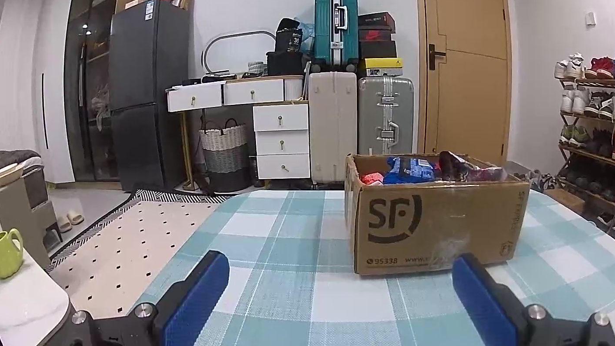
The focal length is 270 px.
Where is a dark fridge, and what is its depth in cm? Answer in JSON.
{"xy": [147, 92], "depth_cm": 169.1}
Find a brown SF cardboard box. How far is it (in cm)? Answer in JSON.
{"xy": [436, 224], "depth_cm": 31.7}
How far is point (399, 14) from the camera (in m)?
2.489
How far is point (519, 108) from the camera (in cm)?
286.4
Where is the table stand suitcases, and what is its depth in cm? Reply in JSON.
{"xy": [361, 127], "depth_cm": 209.9}
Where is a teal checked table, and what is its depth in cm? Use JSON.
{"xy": [305, 320], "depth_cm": 26.5}
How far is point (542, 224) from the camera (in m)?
0.451
